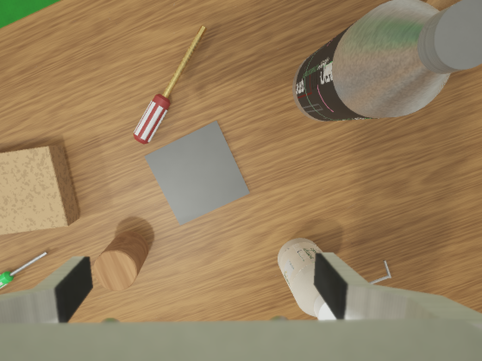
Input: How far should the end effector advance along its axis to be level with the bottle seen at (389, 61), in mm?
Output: Approx. 85 millimeters.
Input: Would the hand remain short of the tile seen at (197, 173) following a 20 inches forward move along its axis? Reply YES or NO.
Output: NO
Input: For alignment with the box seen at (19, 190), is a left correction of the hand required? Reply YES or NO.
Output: YES
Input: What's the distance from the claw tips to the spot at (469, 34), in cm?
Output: 16.2 centimeters.
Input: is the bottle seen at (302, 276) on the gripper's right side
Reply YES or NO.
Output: YES
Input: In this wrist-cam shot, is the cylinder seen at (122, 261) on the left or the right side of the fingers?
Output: I'm going with left.
